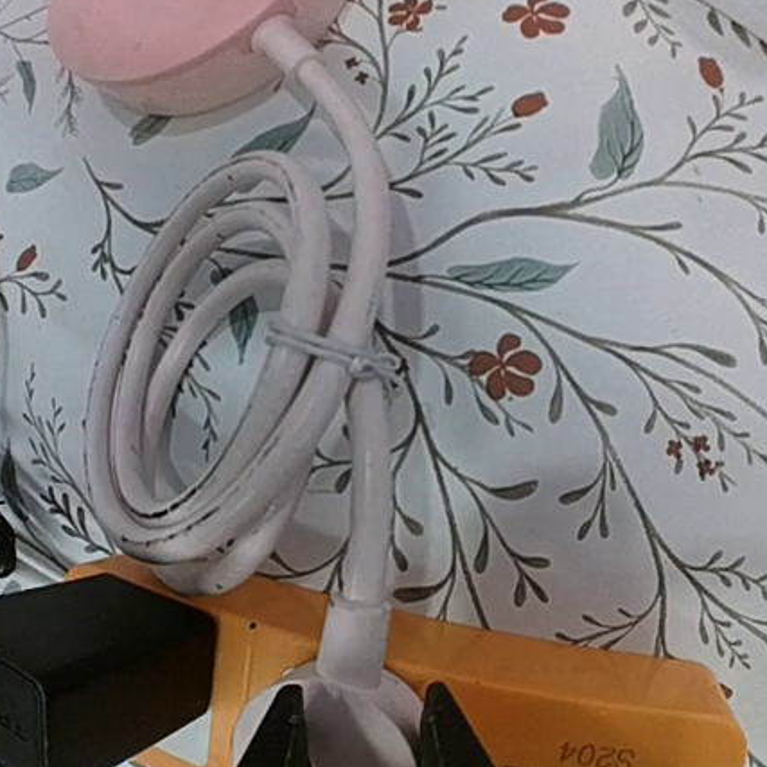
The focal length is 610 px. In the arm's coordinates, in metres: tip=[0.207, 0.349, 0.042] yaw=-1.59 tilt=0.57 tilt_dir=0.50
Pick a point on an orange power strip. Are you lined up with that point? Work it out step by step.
Orange power strip: pixel (600, 739)
Going straight down, the gripper lands at: (362, 709)
Gap right in the picture ~ 0.041 m
Gap up in the picture ~ -0.011 m
Picture right, in the arm's axes = (cos(yaw), sin(yaw)) = (cos(-1.59), sin(-1.59)) = (-0.019, -1.000)
Picture up, in the arm's axes = (-sin(yaw), cos(yaw)) = (1.000, -0.019)
Move = gap right * picture right + gap up * picture up = 0.041 * (-0.019, -1.000) + (-0.011) * (1.000, -0.019) = (-0.012, -0.041) m
Goal = tip + move = (0.207, 0.349) + (-0.012, -0.041) = (0.195, 0.308) m
Length of the move = sqrt((-0.012)**2 + (-0.041)**2) = 0.043 m
Lined up (within 0.02 m)? 0.043 >= 0.02, so no
